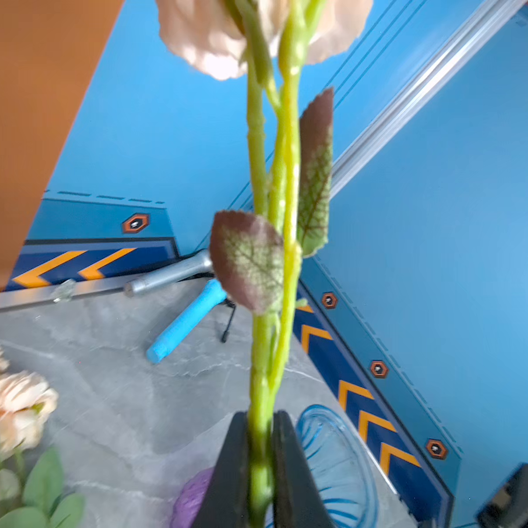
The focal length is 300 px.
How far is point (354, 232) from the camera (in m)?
0.76
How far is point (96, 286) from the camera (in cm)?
47.7
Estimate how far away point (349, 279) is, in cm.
77.1
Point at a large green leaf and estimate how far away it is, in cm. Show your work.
Position in the image: (44, 482)
Opposite edges: (31, 472), (62, 487)
Span in pixels = √((62 - 31)² + (487 - 472)²) = 34 px
Physical span ≈ 3.2 cm
Distance = focal length · physical span / span in pixels = 300 · 3.2 / 34 = 28.2 cm
